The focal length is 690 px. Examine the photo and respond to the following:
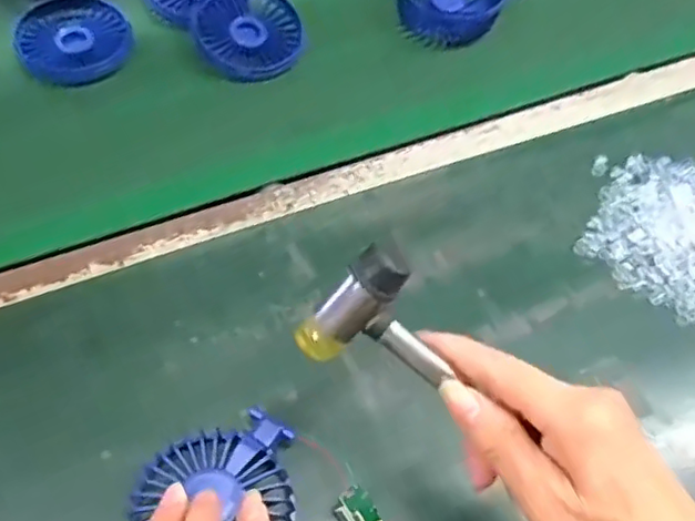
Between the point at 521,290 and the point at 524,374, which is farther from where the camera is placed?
the point at 521,290

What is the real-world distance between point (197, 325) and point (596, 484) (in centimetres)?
25.7

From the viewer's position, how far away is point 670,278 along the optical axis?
47.3cm

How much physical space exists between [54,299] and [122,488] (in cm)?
13.6

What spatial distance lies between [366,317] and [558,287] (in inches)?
8.25

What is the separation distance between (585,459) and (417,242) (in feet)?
0.76

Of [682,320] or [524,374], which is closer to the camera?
[524,374]

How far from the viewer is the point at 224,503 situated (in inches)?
13.05

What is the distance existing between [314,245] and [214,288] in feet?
0.24

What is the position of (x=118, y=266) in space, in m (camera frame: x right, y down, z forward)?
(-0.150, 0.007, 0.448)

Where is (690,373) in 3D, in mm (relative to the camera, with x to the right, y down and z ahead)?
(221, 76, 444)

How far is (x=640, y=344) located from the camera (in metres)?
0.45

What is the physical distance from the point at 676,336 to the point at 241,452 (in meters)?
0.30

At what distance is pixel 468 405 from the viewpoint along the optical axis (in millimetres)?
295

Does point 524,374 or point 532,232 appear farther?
point 532,232

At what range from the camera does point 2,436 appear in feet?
1.22

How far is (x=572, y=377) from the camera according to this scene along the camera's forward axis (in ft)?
1.41

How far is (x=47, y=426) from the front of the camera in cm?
37.9

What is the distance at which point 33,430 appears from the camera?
1.236 feet

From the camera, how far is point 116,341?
1.372 ft

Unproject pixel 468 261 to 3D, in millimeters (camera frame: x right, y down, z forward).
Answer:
(80, 4, 466)
